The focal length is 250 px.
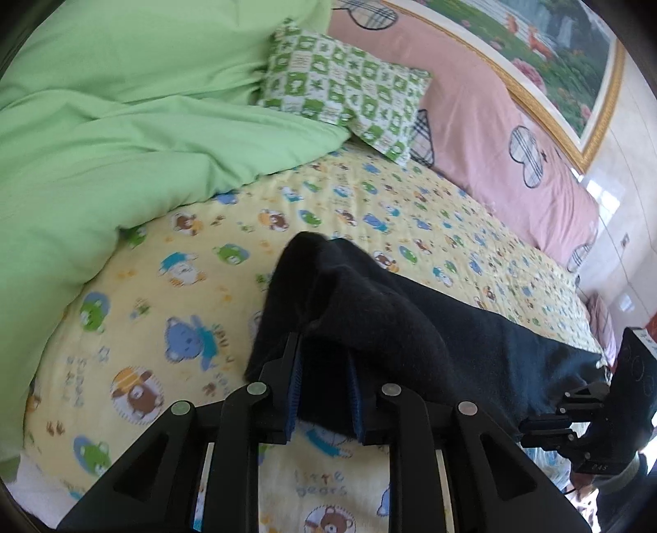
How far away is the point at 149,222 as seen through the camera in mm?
173

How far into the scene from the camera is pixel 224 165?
8.92 inches

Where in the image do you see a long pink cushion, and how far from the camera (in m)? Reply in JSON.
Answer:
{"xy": [492, 123], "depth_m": 0.454}

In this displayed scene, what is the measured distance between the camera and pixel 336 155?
44.2cm

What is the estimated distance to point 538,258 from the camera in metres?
0.621

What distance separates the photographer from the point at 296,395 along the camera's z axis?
0.084 m

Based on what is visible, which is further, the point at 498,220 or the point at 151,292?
the point at 498,220

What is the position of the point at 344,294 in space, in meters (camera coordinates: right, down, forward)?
(0.009, 0.008, 0.108)

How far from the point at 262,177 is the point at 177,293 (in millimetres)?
206

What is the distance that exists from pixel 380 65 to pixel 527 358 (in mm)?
578

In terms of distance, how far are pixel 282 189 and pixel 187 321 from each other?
0.209 meters

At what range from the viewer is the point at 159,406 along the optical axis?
10.0cm

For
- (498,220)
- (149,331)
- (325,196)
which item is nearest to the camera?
(149,331)

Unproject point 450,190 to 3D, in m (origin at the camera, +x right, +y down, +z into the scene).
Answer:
(0.323, -0.216, 0.557)

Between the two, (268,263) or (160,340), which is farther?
(268,263)

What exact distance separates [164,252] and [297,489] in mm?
183

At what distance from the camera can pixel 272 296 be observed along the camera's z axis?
0.151m

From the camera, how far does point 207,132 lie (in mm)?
208
